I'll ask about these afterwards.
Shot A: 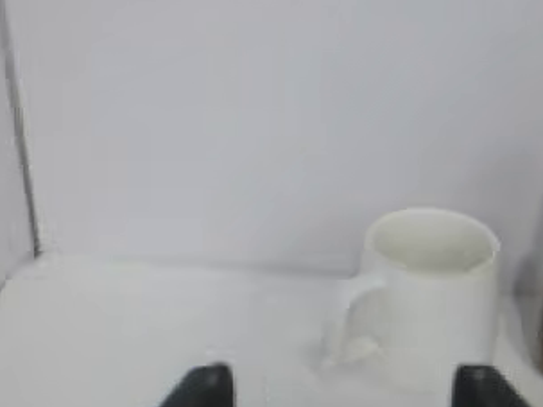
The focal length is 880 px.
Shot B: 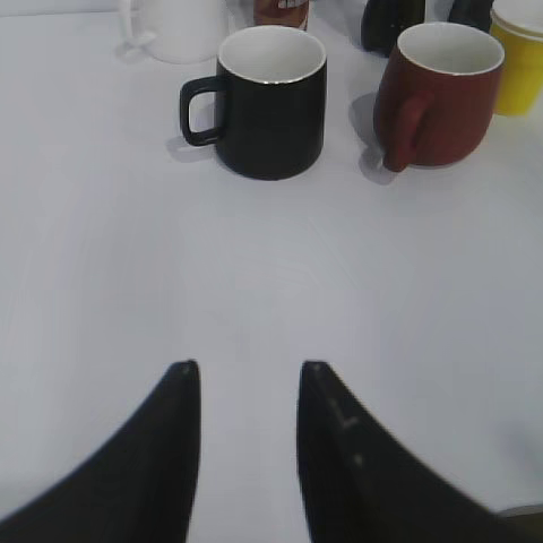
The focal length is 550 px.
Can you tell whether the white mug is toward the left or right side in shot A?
right

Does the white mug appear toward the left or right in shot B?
left

